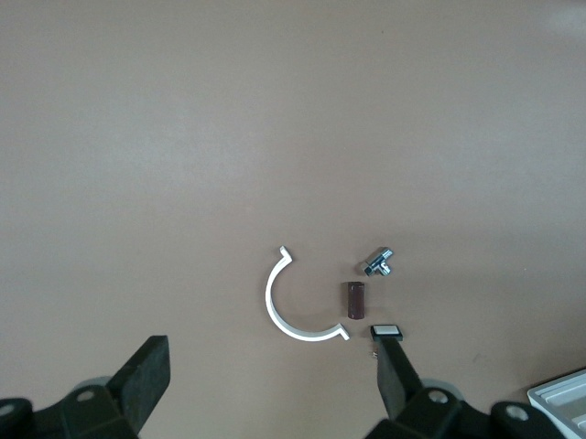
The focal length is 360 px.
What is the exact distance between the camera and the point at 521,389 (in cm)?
65.6

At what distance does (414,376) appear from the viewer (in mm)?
117

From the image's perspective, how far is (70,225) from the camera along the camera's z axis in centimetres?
62.7

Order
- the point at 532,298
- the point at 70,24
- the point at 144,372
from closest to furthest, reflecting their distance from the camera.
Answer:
the point at 144,372 → the point at 70,24 → the point at 532,298

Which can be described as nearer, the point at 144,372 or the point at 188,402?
the point at 144,372

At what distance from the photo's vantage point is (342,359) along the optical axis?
0.651m

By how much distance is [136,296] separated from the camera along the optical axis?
641mm

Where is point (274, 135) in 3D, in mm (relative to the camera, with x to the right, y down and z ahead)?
(-37, -151, 611)

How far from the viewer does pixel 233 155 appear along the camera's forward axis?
0.615 m

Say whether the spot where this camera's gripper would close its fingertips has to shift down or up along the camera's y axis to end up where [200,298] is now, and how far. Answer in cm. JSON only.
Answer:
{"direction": "down", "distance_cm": 7.4}

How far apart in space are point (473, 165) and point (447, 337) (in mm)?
315

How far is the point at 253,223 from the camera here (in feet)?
2.056

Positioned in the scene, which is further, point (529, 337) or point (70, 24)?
point (529, 337)

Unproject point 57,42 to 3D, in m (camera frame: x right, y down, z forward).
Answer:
(-0.405, -0.307, 0.597)

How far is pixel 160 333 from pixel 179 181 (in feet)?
0.919

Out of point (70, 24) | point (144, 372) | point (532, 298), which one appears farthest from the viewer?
point (532, 298)

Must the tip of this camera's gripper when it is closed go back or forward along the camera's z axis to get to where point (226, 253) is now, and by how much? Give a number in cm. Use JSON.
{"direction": "forward", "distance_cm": 46.8}

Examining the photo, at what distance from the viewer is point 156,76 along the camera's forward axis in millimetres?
602

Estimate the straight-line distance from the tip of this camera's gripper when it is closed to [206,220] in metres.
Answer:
0.489

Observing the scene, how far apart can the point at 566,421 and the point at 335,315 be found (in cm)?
39.6

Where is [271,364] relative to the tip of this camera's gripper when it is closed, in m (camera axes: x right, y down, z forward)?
(-0.035, 0.198, 0.488)

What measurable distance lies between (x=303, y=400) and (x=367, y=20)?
0.683m

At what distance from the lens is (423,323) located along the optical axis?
64.4cm

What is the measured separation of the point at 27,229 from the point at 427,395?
738 millimetres

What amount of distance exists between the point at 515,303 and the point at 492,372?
0.450 feet

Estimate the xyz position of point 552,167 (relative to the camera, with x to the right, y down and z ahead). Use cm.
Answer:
(44.9, -9.8, 61.5)
